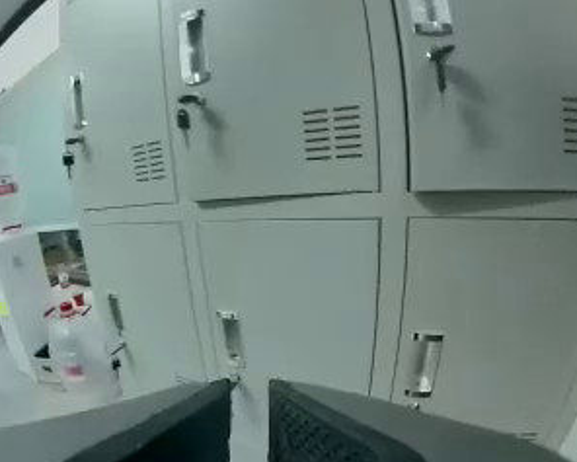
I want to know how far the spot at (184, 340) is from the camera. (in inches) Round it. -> 20 inches.
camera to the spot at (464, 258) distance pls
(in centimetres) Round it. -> 33 centimetres.
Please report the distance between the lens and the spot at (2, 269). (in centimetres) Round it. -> 108 centimetres.
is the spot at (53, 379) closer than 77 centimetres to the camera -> No.
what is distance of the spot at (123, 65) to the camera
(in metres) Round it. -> 0.42 metres.
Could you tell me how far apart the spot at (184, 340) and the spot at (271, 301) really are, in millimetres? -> 209 millimetres.
